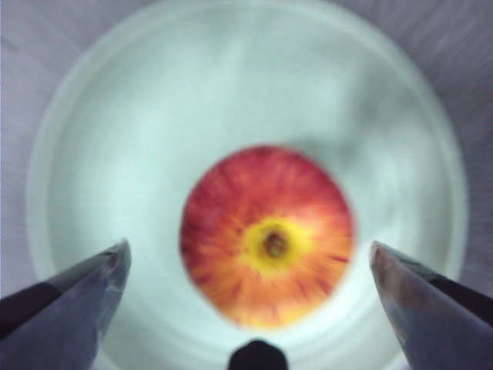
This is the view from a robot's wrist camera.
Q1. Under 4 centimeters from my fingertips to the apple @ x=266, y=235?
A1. Yes

